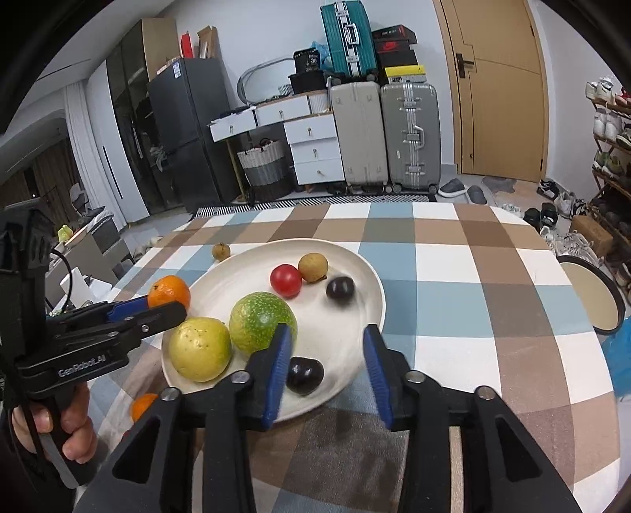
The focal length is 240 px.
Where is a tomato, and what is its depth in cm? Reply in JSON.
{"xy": [286, 278], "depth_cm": 21.2}
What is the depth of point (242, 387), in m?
0.07
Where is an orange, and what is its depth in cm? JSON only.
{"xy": [169, 289], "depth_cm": 16.0}
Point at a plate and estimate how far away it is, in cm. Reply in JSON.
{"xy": [329, 328], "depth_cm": 18.9}
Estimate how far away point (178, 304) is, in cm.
15.7
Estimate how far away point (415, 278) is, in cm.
22.1
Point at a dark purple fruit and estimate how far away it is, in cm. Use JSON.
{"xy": [305, 375], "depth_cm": 13.7}
